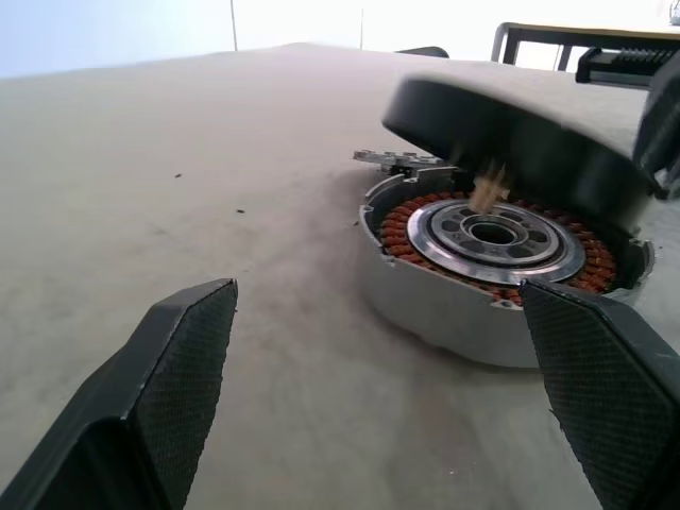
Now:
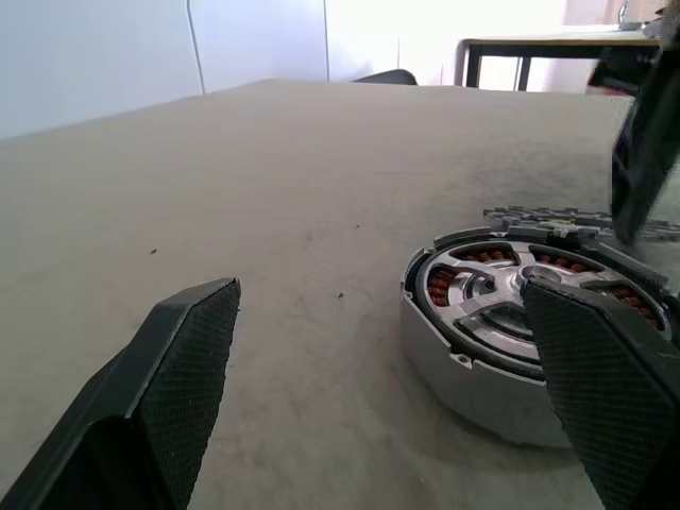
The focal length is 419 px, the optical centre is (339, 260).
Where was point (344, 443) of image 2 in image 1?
[347, 339]
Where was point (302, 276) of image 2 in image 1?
[320, 207]
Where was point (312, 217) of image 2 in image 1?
[334, 161]
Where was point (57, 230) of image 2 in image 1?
[89, 153]
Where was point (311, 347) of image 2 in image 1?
[323, 264]
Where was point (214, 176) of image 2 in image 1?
[241, 121]
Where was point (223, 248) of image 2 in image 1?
[246, 179]
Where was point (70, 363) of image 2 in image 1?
[97, 258]
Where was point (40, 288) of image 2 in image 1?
[71, 198]
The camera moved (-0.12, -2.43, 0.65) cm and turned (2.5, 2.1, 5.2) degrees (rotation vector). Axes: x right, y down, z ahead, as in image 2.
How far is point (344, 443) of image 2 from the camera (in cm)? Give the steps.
In image 1: (347, 339)
Lens distortion: small
Without the rotation = (347, 339) rotated by (-2.5, -2.1, -5.2) degrees = (340, 358)
Parallax in y = 358 - 443 = -85 px
Pixels from centre = 358 - 260 = 98 px
Depth = (focal length · move down - pixels from centre · move ahead) / parallax = (419 · (-2.43) - 98 · 0.65) / (-85) = (-1018.17 - 63.7) / (-85) = -1081.87 / (-85) = 12.7 cm
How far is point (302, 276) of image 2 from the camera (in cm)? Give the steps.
In image 1: (320, 207)
Lens distortion: small
Without the rotation = (320, 207) rotated by (-2.5, -2.1, -5.2) degrees = (301, 228)
Parallax in y = 228 - 276 = -48 px
Pixels from centre = 228 - 260 = -32 px
Depth = (focal length · move down - pixels from centre · move ahead) / parallax = (419 · (-2.43) - (-32) · 0.65) / (-48) = (-1018.17 - (-20.8)) / (-48) = -997.37 / (-48) = 20.8 cm
